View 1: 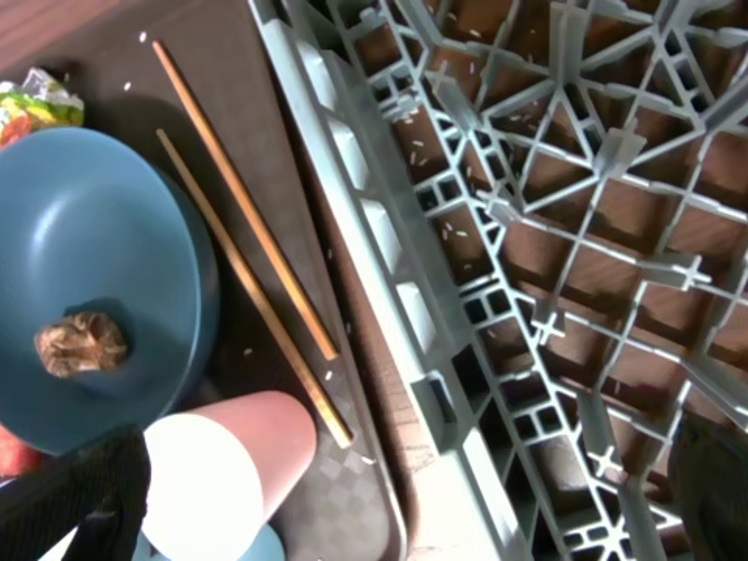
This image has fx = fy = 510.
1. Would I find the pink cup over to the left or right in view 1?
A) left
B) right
A) left
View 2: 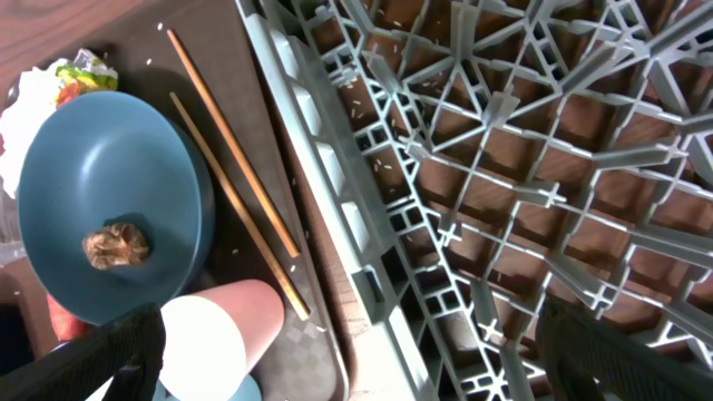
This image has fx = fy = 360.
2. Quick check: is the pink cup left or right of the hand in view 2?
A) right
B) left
B) left
